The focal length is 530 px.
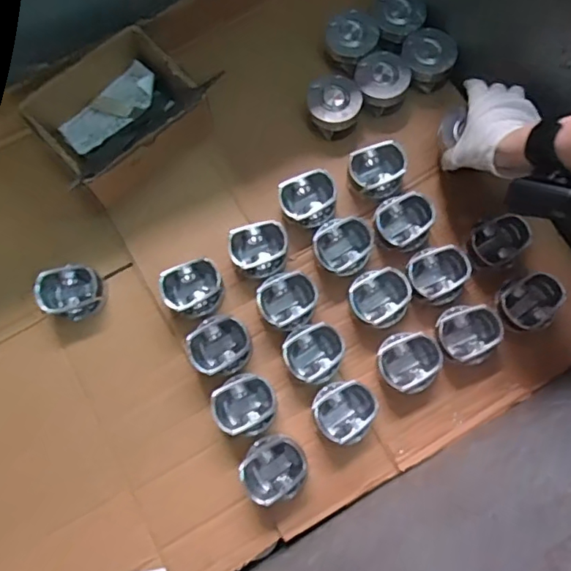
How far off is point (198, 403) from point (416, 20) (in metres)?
0.603

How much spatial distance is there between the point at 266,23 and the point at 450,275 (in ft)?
1.481

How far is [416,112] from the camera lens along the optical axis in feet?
2.511

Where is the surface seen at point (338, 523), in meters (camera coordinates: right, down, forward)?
(0.060, 0.271, 0.607)

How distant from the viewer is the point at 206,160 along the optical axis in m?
0.708

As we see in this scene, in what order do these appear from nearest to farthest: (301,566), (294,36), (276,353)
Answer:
(301,566) < (276,353) < (294,36)

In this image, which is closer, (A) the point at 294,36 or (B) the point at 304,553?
(B) the point at 304,553

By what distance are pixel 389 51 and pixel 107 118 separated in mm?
396

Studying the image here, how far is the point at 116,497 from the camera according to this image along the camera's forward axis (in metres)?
0.677

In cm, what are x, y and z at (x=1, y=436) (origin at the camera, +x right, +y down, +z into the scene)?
(-36.9, 19.6, 69.2)

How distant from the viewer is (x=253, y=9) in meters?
0.763

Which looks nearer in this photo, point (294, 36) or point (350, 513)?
point (350, 513)

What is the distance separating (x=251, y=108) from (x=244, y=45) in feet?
0.310

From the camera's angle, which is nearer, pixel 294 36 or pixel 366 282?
pixel 366 282

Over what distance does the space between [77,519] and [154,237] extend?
14.65 inches

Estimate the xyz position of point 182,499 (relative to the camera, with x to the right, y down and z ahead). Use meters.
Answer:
(-0.127, 0.265, 0.662)

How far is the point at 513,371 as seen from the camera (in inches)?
26.64

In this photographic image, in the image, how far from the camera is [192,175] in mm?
713

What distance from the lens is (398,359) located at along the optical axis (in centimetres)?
67.4

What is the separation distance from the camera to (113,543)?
66.2cm

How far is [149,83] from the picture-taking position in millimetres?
689

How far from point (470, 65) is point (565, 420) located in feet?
1.701

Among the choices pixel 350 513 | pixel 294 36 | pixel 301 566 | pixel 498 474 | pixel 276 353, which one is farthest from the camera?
pixel 294 36
